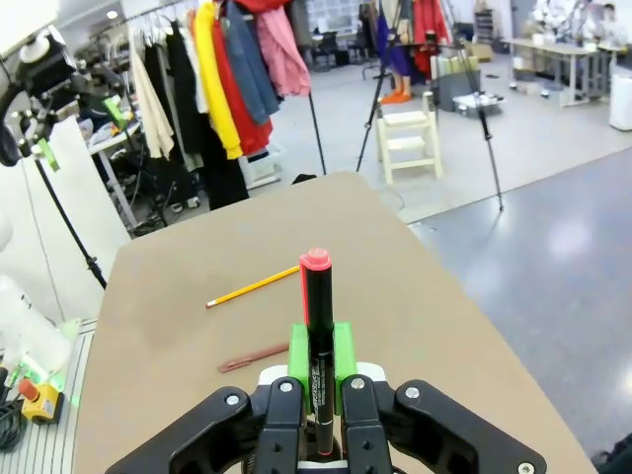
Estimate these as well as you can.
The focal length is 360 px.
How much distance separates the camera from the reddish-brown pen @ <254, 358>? 0.46 metres
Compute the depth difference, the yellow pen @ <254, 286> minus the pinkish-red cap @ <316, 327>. 0.44 metres
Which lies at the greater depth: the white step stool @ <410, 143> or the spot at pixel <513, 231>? The white step stool @ <410, 143>
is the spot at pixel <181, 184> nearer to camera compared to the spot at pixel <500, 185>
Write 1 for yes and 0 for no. 0
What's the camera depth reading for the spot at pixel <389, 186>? 2.62 metres
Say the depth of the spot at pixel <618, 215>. 1.81 metres
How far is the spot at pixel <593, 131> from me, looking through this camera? 2.81 metres
